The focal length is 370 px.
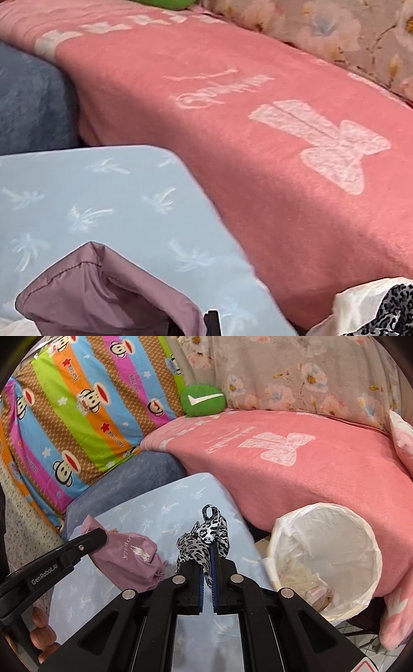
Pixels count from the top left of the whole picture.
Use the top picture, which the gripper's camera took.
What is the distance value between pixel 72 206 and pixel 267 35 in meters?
0.940

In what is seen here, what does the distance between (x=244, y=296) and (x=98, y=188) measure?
0.703 ft

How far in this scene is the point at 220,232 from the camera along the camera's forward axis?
1.376 feet

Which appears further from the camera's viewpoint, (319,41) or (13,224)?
(319,41)

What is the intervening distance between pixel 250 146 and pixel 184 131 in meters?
0.108

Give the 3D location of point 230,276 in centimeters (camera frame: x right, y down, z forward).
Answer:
(2.5, 11.1, 36.8)

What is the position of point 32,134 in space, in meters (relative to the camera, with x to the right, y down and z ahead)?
(-0.358, -0.080, 0.703)

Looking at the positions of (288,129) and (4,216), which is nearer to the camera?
(4,216)

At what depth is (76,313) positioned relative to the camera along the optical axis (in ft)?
0.393

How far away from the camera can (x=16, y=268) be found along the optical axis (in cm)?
30.8

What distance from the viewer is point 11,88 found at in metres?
0.642

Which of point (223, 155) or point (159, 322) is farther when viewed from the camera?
point (223, 155)

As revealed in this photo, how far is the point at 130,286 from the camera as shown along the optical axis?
0.114m

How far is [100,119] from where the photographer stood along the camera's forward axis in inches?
27.23

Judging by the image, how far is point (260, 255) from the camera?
1.763 ft

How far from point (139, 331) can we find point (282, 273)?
1.427 feet

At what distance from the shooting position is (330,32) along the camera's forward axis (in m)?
1.014
